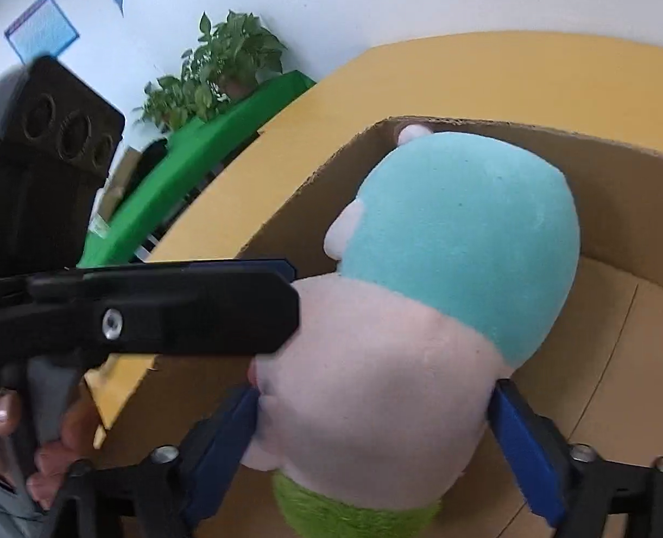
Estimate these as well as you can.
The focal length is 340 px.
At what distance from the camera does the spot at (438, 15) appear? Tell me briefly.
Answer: 0.590 m or so.
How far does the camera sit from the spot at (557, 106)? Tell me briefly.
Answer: 0.251 m.
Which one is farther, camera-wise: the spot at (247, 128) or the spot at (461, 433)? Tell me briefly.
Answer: The spot at (247, 128), it's more distant.
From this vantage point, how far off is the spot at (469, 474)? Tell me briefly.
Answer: Around 0.124 m.
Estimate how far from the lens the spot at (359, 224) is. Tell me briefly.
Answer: Estimated at 0.119 m.
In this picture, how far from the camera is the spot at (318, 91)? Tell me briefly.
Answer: About 0.649 m.
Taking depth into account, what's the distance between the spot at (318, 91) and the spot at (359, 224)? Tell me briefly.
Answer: Looks like 0.646 m.
